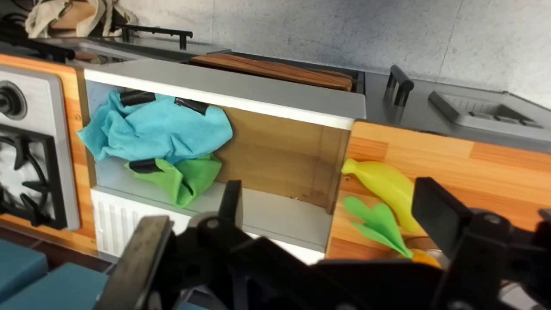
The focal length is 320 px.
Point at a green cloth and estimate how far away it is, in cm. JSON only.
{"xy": [186, 178], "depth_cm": 39.1}
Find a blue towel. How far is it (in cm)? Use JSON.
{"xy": [157, 129], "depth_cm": 43.3}
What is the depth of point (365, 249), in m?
0.355
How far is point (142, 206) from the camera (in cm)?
42.3
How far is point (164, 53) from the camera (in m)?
0.690
